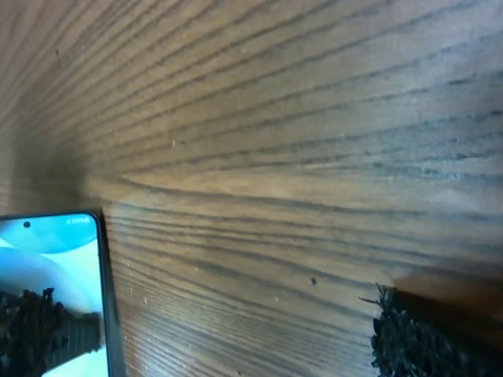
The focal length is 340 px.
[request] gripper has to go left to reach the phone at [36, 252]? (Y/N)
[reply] Y.
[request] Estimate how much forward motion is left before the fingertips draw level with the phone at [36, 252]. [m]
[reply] 0.079 m.
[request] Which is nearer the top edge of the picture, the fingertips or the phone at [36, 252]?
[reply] The phone at [36, 252].
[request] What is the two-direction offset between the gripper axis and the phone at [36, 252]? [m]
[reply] Left: 0.100 m, down: 0.037 m.
